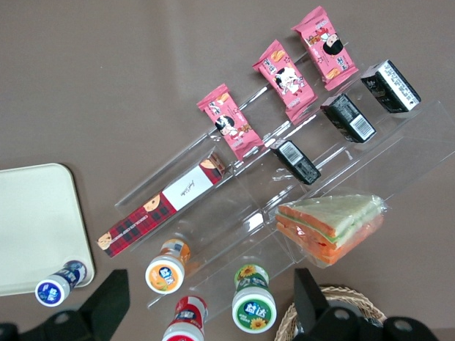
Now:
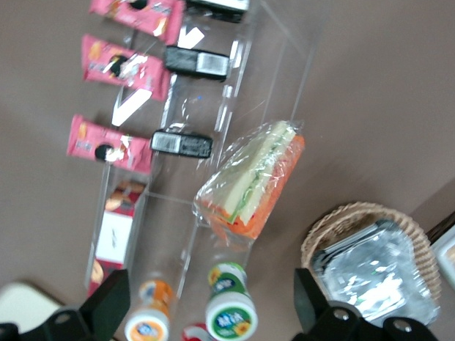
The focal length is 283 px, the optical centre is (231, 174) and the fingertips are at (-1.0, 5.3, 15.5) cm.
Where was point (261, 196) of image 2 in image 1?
[350, 238]
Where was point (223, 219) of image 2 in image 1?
[323, 236]
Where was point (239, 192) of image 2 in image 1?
[344, 226]
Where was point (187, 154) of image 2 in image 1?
[297, 171]
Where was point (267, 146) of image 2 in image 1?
[368, 207]
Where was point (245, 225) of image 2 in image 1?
[333, 250]
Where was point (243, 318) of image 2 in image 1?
[264, 316]
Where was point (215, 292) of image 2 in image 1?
[253, 283]
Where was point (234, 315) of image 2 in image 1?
[261, 309]
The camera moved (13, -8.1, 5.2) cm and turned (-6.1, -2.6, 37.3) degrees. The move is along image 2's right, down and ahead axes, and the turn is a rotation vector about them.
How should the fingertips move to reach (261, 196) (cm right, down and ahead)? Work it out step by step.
In image 1: (350, 238)
Lens distortion: small
Without the rotation = (350, 238) rotated by (6.1, 2.6, -37.3) degrees = (370, 120)
Parallax in x = 370 − 261 = 109 px
Pixels from centre = 370 − 231 = 139 px
Depth = (focal length × move right − pixels from centre × move ahead) ÷ parallax = (283 × 13 − 139 × 5.2) ÷ 109 = (3679 − 722.8) ÷ 109 = 2956.2 ÷ 109 = 27.1 cm
Right of the camera = (x − centre x) × depth ÷ focal length = (261 − 231) × 27.1 ÷ 283 = 2.9 cm
Down from the camera = (y − centre y) × depth ÷ focal length = (196 − 174) × 27.1 ÷ 283 = 2.1 cm
Offset = (right, down, depth) − fingertips = (2.9, 2.1, 27.1) − (-1.0, 5.3, 15.5) = (3.9, -3.2, 11.6) cm
Would the fingertips close on that exact spot? no
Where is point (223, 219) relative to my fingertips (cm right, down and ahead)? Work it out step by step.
In image 1: (323, 236)
Lens distortion: small
Without the rotation = (323, 236) rotated by (6.1, 2.6, -37.3) degrees = (346, 135)
Parallax in x = 346 − 223 = 123 px
Pixels from centre = 346 − 231 = 115 px
Depth = (focal length × move right − pixels from centre × move ahead) ÷ parallax = (283 × 13 − 115 × 5.2) ÷ 123 = (3679 − 598) ÷ 123 = 3081 ÷ 123 = 25.0 cm
Right of the camera = (x − centre x) × depth ÷ focal length = (223 − 231) × 25.0 ÷ 283 = -0.7 cm
Down from the camera = (y − centre y) × depth ÷ focal length = (219 − 174) × 25.0 ÷ 283 = 4.0 cm
Offset = (right, down, depth) − fingertips = (-0.7, 4.0, 25.0) − (-1.0, 5.3, 15.5) = (0.3, -1.3, 9.5) cm
Would the fingertips close on that exact spot? no
